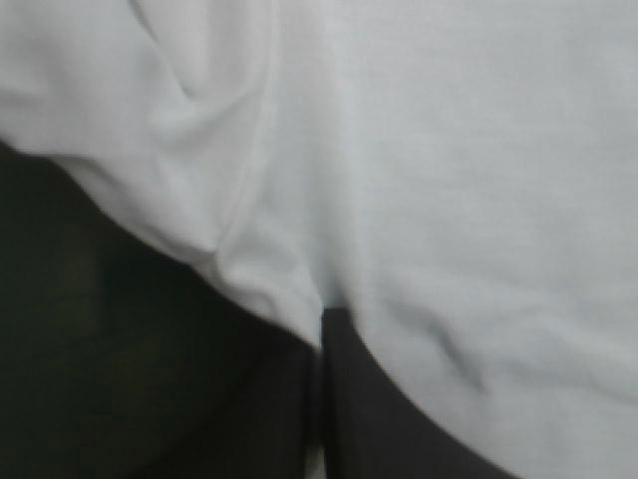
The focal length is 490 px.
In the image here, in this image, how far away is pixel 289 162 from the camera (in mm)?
114

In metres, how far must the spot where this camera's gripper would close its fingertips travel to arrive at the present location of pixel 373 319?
0.01

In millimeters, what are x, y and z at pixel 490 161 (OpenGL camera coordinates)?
(43, 13, -120)

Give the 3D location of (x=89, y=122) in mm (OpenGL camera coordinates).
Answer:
(-48, 20, -106)

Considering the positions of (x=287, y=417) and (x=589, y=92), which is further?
(x=589, y=92)

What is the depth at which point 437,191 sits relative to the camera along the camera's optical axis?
119 mm

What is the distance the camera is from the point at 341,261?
0.12 meters

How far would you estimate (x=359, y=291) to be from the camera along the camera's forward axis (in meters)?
0.12

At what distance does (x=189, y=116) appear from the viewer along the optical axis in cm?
10.9

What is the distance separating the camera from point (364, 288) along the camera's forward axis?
11.9 cm

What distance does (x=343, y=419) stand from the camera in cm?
7.3

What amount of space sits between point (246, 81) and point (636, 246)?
10.4cm

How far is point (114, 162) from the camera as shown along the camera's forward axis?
10.7cm

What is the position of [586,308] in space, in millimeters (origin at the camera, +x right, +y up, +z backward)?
(69, -24, -126)

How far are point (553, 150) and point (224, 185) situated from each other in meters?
0.08

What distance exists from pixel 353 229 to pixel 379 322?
0.03 m

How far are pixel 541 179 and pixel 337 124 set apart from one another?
0.05 meters

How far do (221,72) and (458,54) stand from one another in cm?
5.5

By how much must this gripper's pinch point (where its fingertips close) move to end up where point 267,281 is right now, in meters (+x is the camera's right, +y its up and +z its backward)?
(-0.013, 0.016, 0.005)

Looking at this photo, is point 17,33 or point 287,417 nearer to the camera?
point 287,417

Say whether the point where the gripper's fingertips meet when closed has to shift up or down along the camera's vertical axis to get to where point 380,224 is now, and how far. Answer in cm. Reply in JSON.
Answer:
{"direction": "up", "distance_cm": 2.9}

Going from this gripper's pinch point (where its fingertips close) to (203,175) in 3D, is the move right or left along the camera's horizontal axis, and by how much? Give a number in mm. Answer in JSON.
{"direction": "left", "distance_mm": 27}

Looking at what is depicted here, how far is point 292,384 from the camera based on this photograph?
8.3cm

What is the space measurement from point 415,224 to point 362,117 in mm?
29

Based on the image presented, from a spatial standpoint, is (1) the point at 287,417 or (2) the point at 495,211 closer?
(1) the point at 287,417
